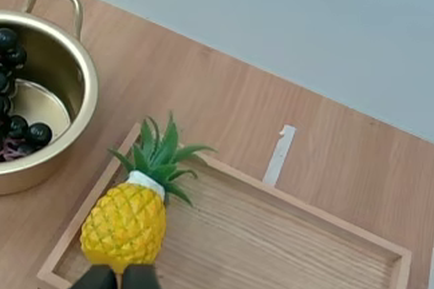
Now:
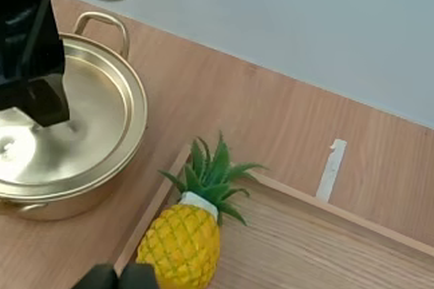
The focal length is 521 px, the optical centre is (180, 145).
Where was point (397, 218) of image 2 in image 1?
[339, 205]
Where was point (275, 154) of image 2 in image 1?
[225, 137]
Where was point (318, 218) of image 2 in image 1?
[263, 202]
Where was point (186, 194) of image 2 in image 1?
[134, 173]
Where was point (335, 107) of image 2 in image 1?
[286, 94]
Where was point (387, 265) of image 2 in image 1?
[327, 249]
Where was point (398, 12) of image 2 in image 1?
[351, 3]
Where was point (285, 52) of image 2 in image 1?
[240, 37]
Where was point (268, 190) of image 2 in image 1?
[216, 173]
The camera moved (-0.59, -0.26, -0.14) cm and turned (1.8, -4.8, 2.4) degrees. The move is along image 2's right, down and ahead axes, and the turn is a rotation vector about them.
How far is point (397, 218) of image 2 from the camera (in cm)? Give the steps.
Match in image 1: (339, 205)
Lens distortion: small
Without the rotation = (339, 205) rotated by (-1.8, 4.8, -2.4) degrees = (392, 216)
Parallax in x = 392 − 397 = -5 px, too small to triangulate
Estimated depth ≈ 45.7 cm
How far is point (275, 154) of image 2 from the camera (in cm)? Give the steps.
Match in image 1: (225, 137)
Lens distortion: small
Without the rotation = (225, 137) rotated by (-1.8, 4.8, -2.4) degrees = (269, 151)
Parallax in x = 269 − 275 = -6 px, too small to triangulate
Estimated depth ≈ 49.0 cm
